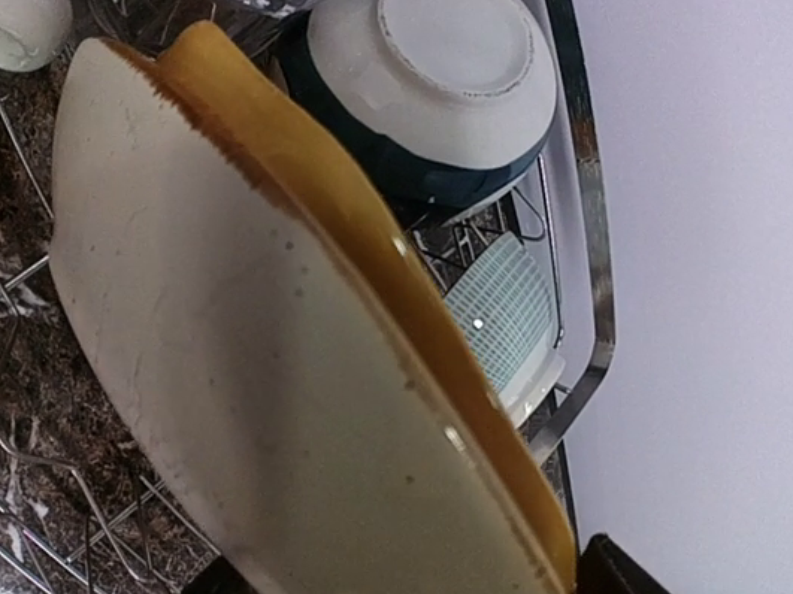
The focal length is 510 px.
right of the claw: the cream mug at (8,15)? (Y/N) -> N
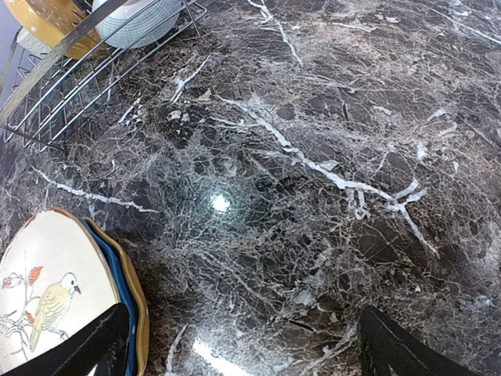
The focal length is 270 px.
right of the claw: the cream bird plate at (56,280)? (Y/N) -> N
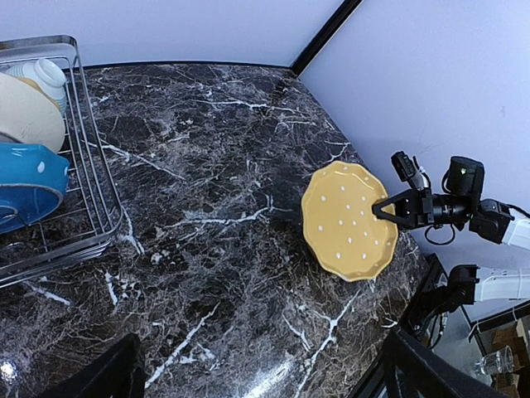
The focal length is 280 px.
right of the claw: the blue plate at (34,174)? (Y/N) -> N
